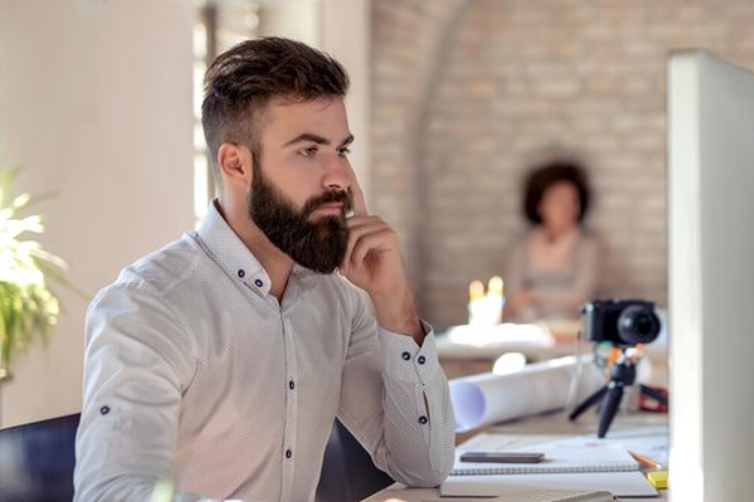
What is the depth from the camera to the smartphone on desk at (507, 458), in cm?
238.9
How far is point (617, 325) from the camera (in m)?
2.82
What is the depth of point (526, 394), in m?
3.01
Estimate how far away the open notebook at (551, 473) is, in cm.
226.6
